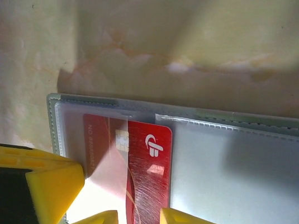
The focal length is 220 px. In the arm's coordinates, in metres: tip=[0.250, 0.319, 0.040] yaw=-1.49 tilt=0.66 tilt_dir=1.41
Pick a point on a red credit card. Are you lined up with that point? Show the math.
Red credit card: pixel (150, 184)
Going straight down, the gripper lands at: (161, 200)
Offset right in the picture ≈ -0.005 m
Offset up in the picture ≈ 0.006 m
Picture right, in the arm's axes = (cos(yaw), sin(yaw)) = (cos(-1.49), sin(-1.49)) = (0.081, -0.997)
Picture up, in the arm's axes = (-sin(yaw), cos(yaw)) = (0.997, 0.081)
Move = offset right × picture right + offset up × picture up = -0.005 × (0.081, -0.997) + 0.006 × (0.997, 0.081) = (0.006, 0.005) m
New position = tip + move = (0.250, 0.319) + (0.006, 0.005) = (0.256, 0.324) m
Distance to move = √(0.006² + 0.005²) = 0.008 m
Lined up (within 0.02 m)? 0.008 < 0.02, so yes
